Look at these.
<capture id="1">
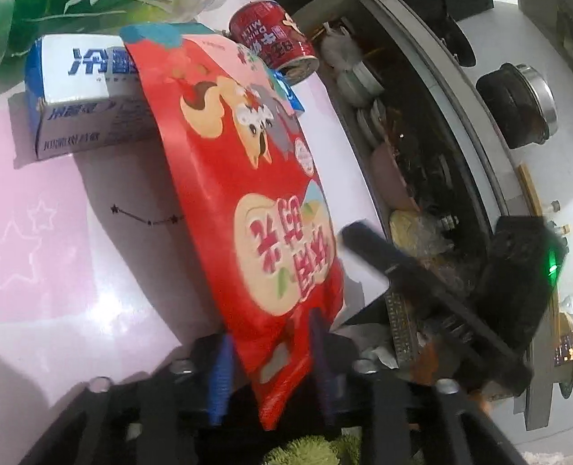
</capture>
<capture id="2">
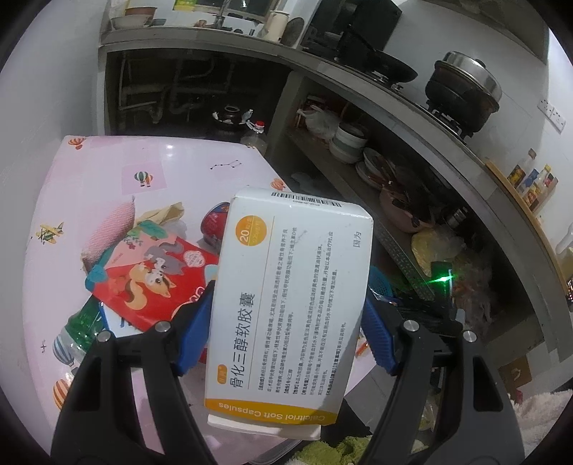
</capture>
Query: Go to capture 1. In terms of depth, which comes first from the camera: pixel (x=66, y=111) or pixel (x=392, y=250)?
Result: Pixel (x=66, y=111) is nearer.
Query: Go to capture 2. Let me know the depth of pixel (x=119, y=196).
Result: Somewhere near 12.6 inches.
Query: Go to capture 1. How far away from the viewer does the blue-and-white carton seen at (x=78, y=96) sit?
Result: Maybe 2.8 inches.
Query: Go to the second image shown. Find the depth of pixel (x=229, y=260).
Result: Pixel (x=229, y=260) sits about 3.5 inches away.
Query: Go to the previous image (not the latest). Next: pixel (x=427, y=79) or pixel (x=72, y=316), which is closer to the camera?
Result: Pixel (x=72, y=316) is closest.
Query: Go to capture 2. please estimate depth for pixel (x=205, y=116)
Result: The camera is 52.5 inches from pixel (x=205, y=116).
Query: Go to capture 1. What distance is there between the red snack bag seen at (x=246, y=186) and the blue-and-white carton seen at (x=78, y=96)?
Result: About 3.1 inches apart.
